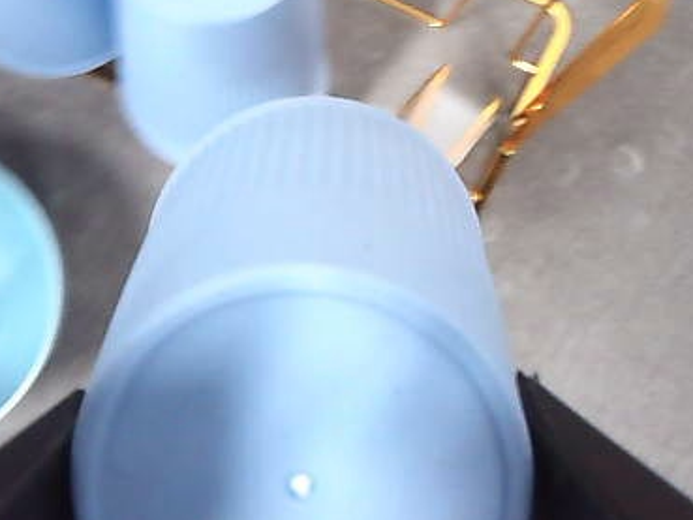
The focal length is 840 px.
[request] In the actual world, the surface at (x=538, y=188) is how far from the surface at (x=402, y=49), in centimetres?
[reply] Somewhere around 8.6 cm.
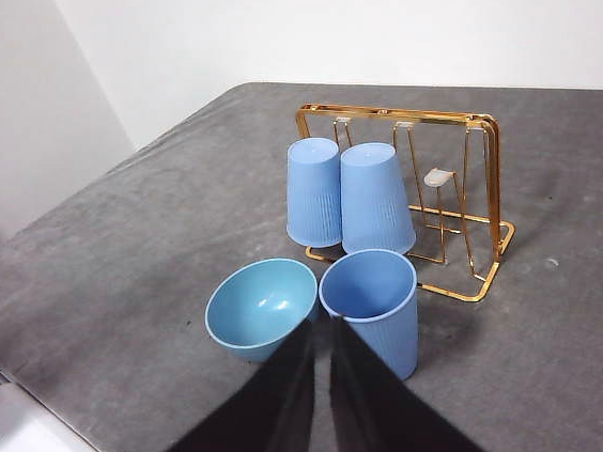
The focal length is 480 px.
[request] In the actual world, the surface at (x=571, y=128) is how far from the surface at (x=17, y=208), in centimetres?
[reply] Somewhere around 150.1 cm.
